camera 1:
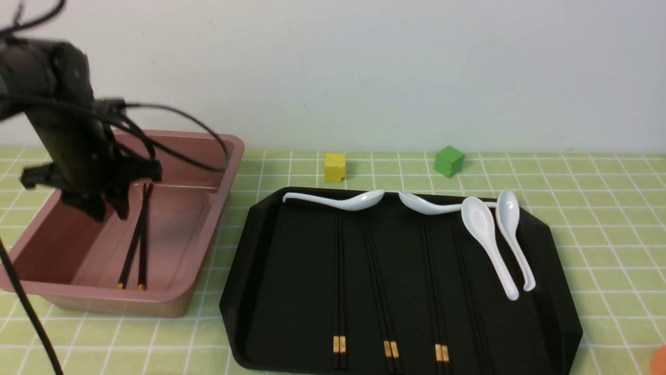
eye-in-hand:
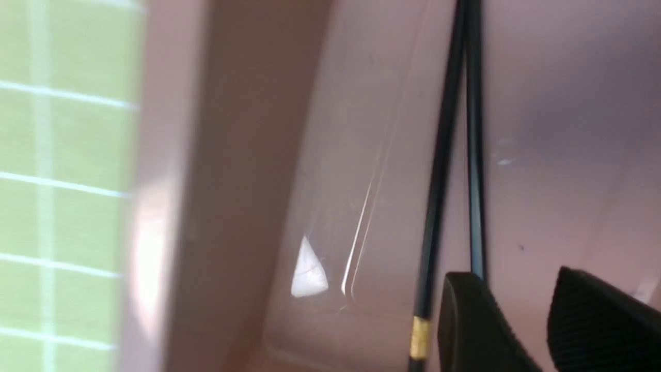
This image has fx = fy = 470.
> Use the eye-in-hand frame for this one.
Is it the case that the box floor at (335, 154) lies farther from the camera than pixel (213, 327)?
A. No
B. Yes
B
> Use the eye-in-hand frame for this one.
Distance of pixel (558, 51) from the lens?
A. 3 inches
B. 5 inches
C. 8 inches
C
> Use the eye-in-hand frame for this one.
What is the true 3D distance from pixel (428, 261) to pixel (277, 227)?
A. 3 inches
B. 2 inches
A
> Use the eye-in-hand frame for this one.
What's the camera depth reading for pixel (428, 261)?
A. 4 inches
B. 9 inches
B
